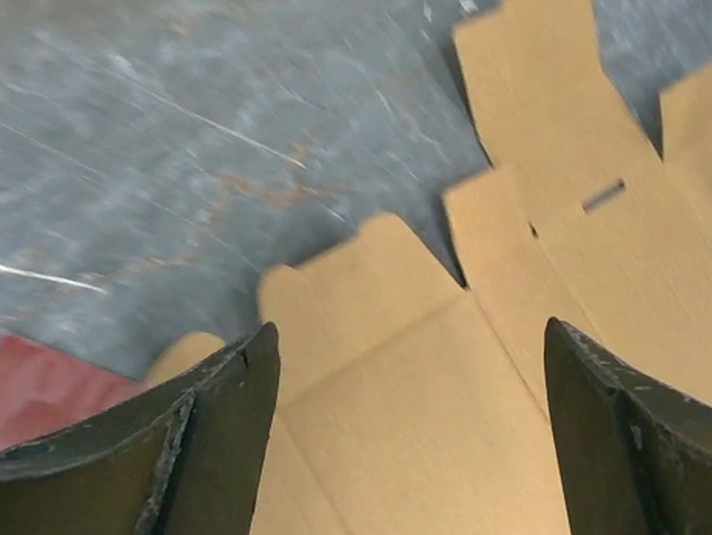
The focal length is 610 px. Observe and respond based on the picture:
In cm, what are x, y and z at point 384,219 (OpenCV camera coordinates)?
(1.1, -1.8, 22.7)

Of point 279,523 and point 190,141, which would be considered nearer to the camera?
point 279,523

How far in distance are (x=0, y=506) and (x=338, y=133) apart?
8.73 inches

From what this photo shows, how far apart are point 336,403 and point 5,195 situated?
0.140 meters

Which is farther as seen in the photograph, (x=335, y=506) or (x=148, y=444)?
(x=335, y=506)

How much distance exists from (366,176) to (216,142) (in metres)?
0.062

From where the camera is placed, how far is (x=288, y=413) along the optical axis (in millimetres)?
229

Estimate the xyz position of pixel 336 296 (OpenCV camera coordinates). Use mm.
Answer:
(-7, 11, 236)

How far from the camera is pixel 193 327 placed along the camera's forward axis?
22.9cm

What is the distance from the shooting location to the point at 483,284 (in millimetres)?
257

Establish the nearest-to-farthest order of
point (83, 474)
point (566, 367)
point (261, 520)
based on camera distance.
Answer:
point (83, 474), point (566, 367), point (261, 520)

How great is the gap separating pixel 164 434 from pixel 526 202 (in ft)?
0.728

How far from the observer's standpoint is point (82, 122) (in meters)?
0.236

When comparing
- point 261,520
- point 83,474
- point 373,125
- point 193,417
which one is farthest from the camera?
point 373,125

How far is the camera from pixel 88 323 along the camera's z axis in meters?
0.221

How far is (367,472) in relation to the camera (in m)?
0.231

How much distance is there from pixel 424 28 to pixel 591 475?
0.233 meters

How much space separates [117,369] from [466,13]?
8.74 inches

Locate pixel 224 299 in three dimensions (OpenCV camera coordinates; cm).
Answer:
(-4.9, 1.2, 23.3)

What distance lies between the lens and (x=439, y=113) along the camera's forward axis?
27.4 centimetres

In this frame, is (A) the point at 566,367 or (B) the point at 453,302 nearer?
(A) the point at 566,367

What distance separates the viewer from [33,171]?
8.97 inches

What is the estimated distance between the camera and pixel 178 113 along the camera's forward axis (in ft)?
0.804
